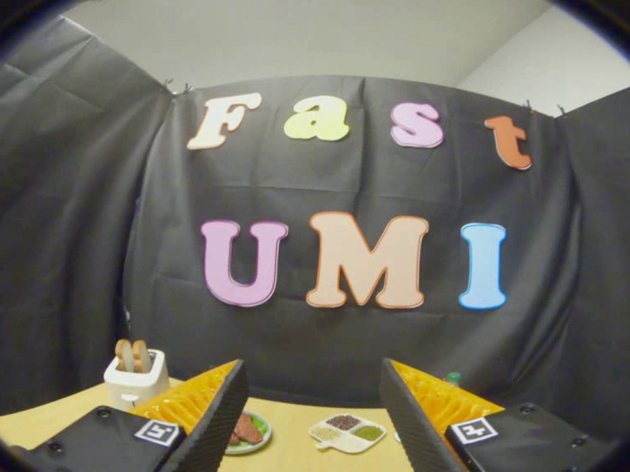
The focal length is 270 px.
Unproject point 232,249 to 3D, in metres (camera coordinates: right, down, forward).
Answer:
(-0.264, 0.045, 0.837)

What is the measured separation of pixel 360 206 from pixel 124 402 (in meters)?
0.863

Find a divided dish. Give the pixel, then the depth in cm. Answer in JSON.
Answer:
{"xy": [348, 432], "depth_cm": 48.3}

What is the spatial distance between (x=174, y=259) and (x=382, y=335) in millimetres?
740

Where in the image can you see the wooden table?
(315,470)

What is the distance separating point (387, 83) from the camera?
87.9 cm

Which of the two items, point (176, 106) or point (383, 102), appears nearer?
point (383, 102)

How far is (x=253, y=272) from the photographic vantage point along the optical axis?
814 millimetres

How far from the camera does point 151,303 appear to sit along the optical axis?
0.836 m

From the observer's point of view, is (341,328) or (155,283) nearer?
(341,328)

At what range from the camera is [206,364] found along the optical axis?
781 millimetres

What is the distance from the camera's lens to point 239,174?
34.70 inches

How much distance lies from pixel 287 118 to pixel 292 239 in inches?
20.26

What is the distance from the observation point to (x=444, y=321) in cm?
70.7

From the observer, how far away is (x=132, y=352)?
1.538 ft

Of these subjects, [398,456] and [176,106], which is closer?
[398,456]

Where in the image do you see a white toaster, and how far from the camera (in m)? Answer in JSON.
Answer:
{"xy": [136, 380], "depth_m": 0.393}

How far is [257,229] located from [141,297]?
1.796 ft

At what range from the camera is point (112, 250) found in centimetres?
83.6

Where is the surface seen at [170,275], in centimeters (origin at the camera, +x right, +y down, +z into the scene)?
(-50.3, 14.7, 84.3)
